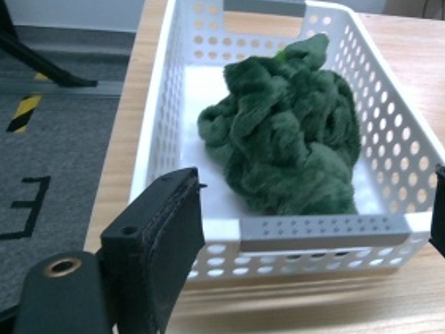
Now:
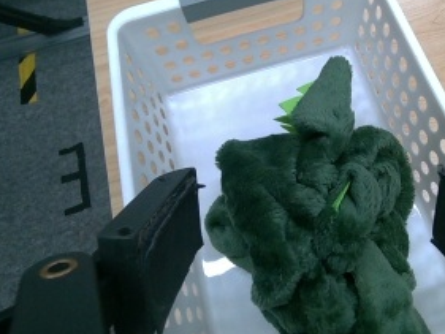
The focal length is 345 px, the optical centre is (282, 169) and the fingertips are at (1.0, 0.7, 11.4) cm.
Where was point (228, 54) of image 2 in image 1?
[241, 47]
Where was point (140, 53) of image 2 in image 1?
[183, 20]
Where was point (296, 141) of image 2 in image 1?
[284, 59]
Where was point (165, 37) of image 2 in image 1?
[205, 14]
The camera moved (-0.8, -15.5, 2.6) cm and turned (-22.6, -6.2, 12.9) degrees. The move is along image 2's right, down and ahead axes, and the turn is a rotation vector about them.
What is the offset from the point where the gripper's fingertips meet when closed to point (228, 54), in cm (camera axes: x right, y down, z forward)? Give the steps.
In image 1: (241, 47)
Lens distortion: small
Corrected for the turn = (241, 47) rotated by (22.6, 6.2, -12.9) degrees = (223, -125)
Shift in y = -125 - 54 = -179 px
Pixels from centre = -125 - 169 = -294 px
Depth = (focal length * move down - pixels from centre * move ahead) / shift = (345 * (-15.5) - (-294) * 2.6) / (-179) = (-5347.5 - (-764.4)) / (-179) = -4583.1 / (-179) = 25.6 cm
Right of the camera = (x - centre x) * depth / focal length = (228 - 282) * 25.6 / 345 = -4.0 cm
Down from the camera = (y - centre y) * depth / focal length = (54 - 169) * 25.6 / 345 = -8.5 cm
Offset = (right, down, depth) - fingertips = (-4.0, -8.5, 25.6) - (1.0, 0.7, 11.4) = (-5.0, -9.2, 14.2) cm
Between the fingers? no
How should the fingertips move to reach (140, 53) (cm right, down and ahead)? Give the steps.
In image 1: (183, 20)
Lens distortion: small
Corrected for the turn = (183, 20) rotated by (22.6, 6.2, -12.9) degrees = (144, -143)
Shift in y = -143 - 53 = -196 px
Pixels from centre = -143 - 169 = -312 px
Depth = (focal length * move down - pixels from centre * move ahead) / shift = (345 * (-15.5) - (-312) * 2.6) / (-196) = (-5347.5 - (-811.2)) / (-196) = -4536.3 / (-196) = 23.1 cm
Right of the camera = (x - centre x) * depth / focal length = (140 - 282) * 23.1 / 345 = -9.5 cm
Down from the camera = (y - centre y) * depth / focal length = (53 - 169) * 23.1 / 345 = -7.8 cm
Offset = (right, down, depth) - fingertips = (-9.5, -7.8, 23.1) - (1.0, 0.7, 11.4) = (-10.5, -8.5, 11.7) cm
Between the fingers? no
